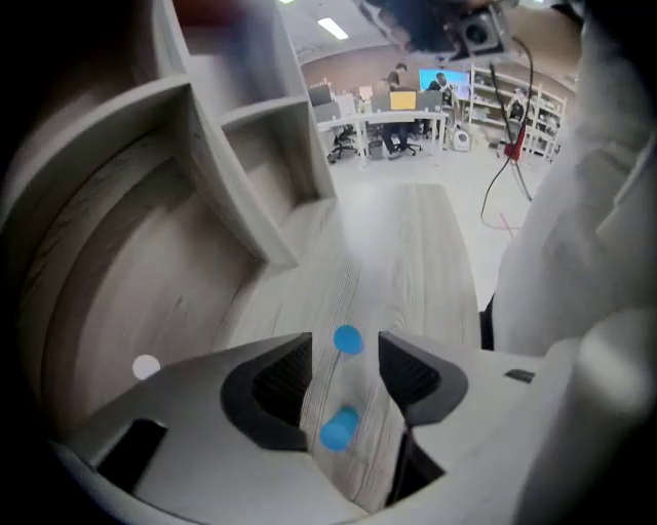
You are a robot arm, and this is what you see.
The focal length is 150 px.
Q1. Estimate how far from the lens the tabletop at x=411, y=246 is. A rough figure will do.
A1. The depth is 29 centimetres.

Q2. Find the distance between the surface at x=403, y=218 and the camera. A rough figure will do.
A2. Estimated at 34 centimetres.

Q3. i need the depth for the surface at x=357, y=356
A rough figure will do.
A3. I'd estimate 20 centimetres.

